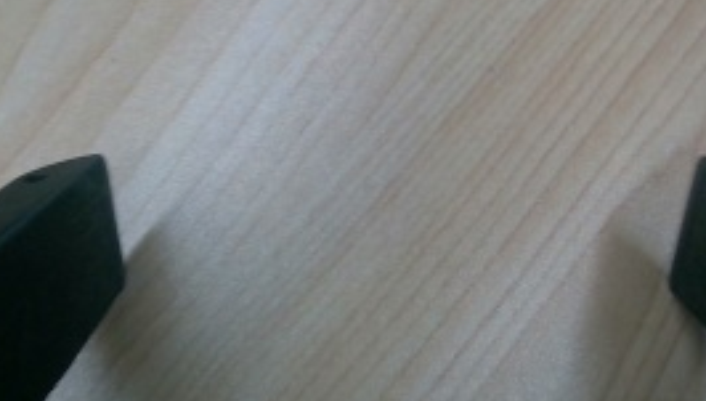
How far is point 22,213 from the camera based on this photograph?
0.065 m

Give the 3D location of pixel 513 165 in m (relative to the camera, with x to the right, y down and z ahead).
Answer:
(0.029, -0.006, 0.104)

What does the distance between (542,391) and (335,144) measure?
0.054 meters

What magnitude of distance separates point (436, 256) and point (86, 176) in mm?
55

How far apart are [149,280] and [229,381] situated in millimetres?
22

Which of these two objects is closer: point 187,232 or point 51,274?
point 51,274

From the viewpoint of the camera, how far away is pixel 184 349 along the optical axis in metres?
0.092

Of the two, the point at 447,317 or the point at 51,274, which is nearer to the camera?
the point at 51,274

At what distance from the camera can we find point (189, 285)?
0.095 metres

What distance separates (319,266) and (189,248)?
0.073 ft

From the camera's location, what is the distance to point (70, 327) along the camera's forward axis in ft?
0.234

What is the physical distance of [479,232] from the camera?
99 mm

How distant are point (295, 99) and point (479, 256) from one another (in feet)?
0.146

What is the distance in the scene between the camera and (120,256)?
9.0cm

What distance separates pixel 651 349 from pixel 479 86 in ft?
0.179

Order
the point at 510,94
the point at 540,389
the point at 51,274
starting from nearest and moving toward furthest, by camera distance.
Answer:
the point at 51,274
the point at 540,389
the point at 510,94

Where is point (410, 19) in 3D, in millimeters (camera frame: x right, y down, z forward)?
(12, -37, 116)

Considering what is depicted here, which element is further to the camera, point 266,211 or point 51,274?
point 266,211

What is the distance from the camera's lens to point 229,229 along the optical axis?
9.9 centimetres

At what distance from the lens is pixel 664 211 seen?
0.101 meters

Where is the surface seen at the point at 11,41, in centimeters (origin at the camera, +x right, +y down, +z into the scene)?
(-6.8, -3.2, 11.4)

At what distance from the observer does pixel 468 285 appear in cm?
9.6

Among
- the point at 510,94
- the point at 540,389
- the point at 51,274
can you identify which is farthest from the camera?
the point at 510,94
